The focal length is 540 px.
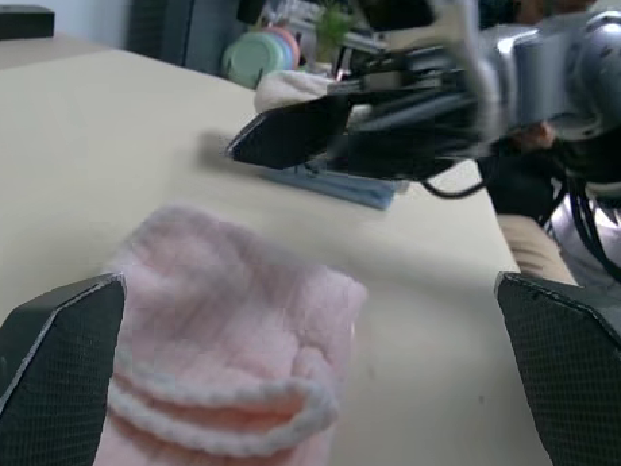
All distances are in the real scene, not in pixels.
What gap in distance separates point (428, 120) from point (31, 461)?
213mm

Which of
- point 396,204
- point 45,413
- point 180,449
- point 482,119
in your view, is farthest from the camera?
point 396,204

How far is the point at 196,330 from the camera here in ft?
0.779

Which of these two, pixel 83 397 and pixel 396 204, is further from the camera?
pixel 396 204

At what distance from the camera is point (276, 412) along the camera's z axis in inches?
8.03

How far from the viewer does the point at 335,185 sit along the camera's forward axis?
1.657 ft

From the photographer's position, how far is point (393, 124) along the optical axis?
0.751 ft

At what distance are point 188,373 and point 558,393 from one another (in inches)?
6.32

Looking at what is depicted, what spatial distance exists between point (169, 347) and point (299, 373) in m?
0.059

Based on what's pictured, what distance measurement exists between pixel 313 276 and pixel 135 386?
12.3 centimetres

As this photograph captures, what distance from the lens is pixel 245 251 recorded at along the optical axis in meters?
0.287

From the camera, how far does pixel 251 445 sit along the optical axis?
0.193 meters

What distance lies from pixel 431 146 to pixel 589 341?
178mm

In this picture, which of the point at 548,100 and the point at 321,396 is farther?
the point at 548,100

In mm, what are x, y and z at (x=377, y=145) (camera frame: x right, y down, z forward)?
(28, -37, 229)

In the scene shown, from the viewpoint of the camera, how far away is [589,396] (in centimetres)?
7.6

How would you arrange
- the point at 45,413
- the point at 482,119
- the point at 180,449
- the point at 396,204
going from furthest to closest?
1. the point at 396,204
2. the point at 482,119
3. the point at 180,449
4. the point at 45,413

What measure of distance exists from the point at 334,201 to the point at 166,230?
0.783ft

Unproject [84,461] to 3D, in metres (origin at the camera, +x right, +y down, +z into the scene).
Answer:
(-0.034, 0.035, 0.077)

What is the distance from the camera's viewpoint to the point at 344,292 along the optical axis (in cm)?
29.7

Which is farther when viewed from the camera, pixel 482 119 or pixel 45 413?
pixel 482 119

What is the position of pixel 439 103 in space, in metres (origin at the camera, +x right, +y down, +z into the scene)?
(0.055, -0.056, 0.236)

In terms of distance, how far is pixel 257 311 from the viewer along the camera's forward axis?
0.263m
